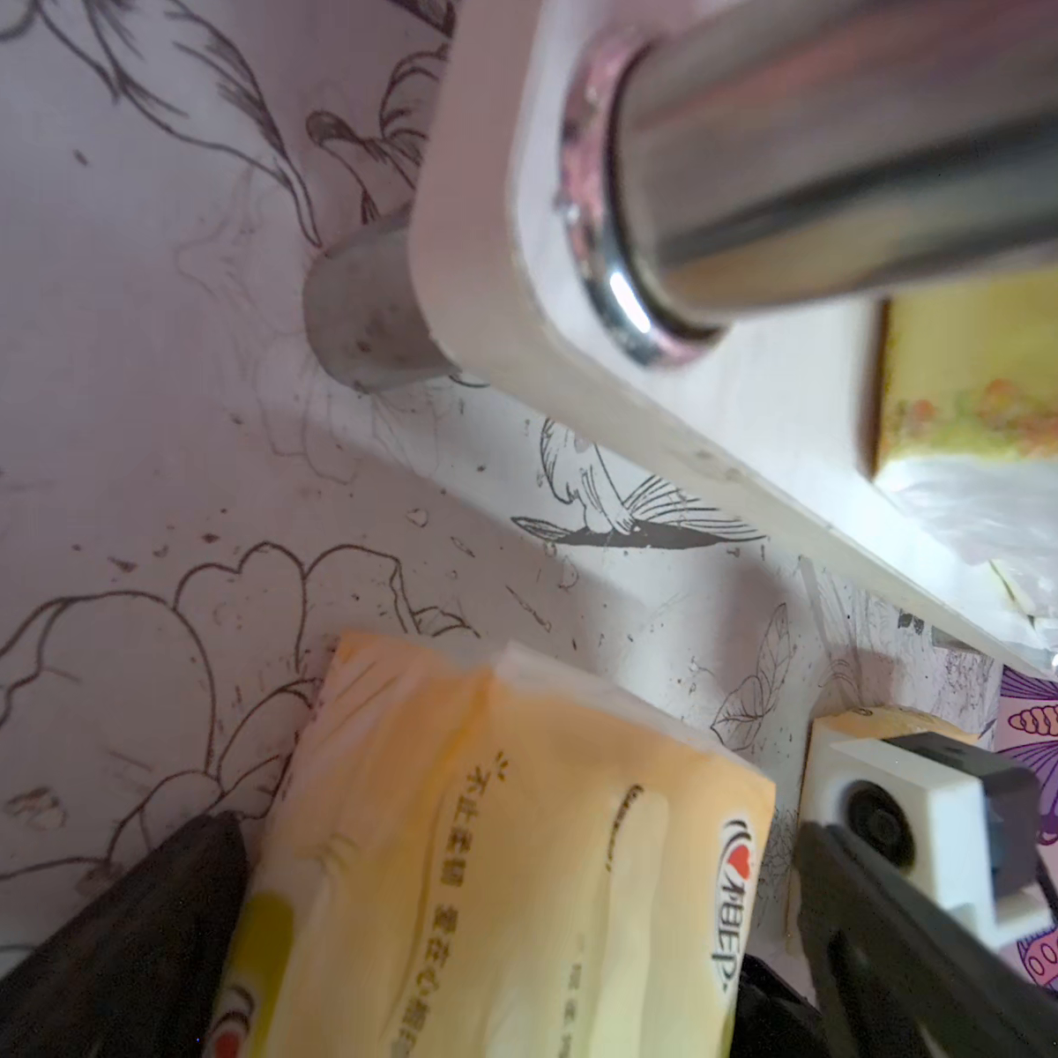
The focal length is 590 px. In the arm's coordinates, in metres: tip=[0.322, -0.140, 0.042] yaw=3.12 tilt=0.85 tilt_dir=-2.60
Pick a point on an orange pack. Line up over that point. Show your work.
Orange pack: pixel (506, 879)
Spot straight below the gripper: (521, 854)
Offset right in the picture ≈ -0.017 m
Offset up in the picture ≈ 0.011 m (measured parallel to the ground, though from here the point appears below the landing spot)
Picture right, in the arm's axes = (cos(yaw), sin(yaw)) = (cos(3.12), sin(3.12)) = (-1.000, 0.022)
Picture up, in the arm's axes = (-sin(yaw), cos(yaw)) = (-0.022, -1.000)
Move = offset right × picture right + offset up × picture up = -0.017 × (-1.000, 0.022) + 0.011 × (-0.022, -1.000) = (0.017, -0.011) m
Goal = tip + move = (0.322, -0.140) + (0.017, -0.011) = (0.339, -0.151) m
Distance to move = √(0.017² + (-0.011)²) = 0.02025 m
Lined up before moving (within 0.02 m)? 0.02025 ≥ 0.02, so no
